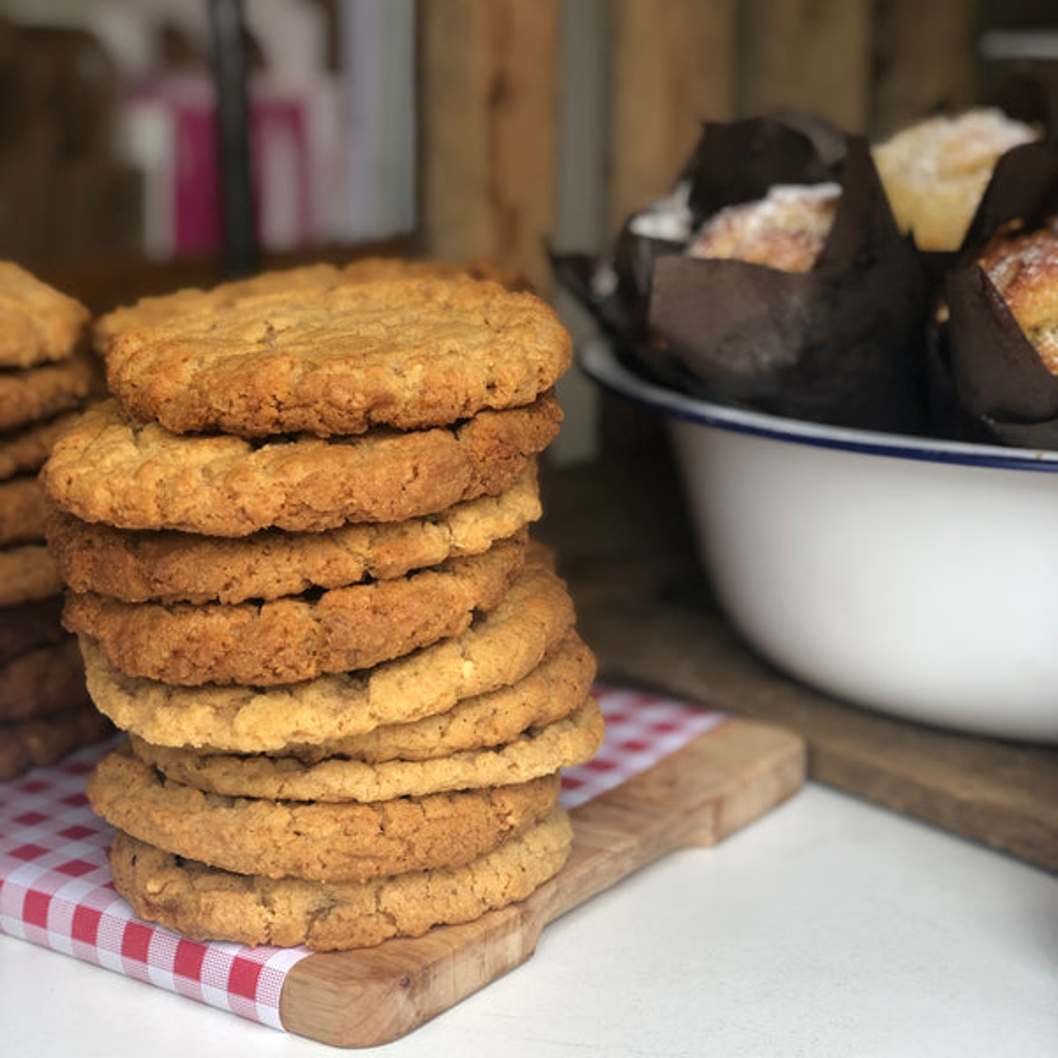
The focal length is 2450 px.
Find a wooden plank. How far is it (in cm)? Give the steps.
Position in the image: (591, 868)
Endpoints: (302, 1034), (796, 737)
Apparent span = √((796 - 302)² + (1034 - 737)²) = 576 px
Physical span ≈ 13.2 cm
Distance from the camera = focal length × physical span / apparent span = 2450 × 13.2 / 576 = 56.1 cm
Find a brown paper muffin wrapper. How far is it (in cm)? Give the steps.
Position in the image: (776, 311)
Endpoints: (558, 261), (921, 342)
Apparent span = √((921 - 558)² + (342 - 261)²) = 372 px
Physical span ≈ 9.4 cm
Distance from the camera = focal length × physical span / apparent span = 2450 × 9.4 / 372 = 61.9 cm
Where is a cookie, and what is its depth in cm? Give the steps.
Position in the image: (284, 471)
Endpoints: (44, 485), (549, 443)
Apparent span = √((549 - 44)² + (485 - 443)²) = 507 px
Physical span ≈ 10.4 cm
Distance from the camera = focal length × physical span / apparent span = 2450 × 10.4 / 507 = 50.3 cm
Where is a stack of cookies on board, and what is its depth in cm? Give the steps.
Position in the image: (323, 602)
Endpoints: (312, 268), (339, 946)
Apparent span = √((339 - 312)² + (946 - 268)²) = 679 px
Physical span ≈ 14.3 cm
Distance from the camera = focal length × physical span / apparent span = 2450 × 14.3 / 679 = 51.6 cm
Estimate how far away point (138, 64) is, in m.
0.87
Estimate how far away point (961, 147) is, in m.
0.65
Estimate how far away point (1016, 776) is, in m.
0.61
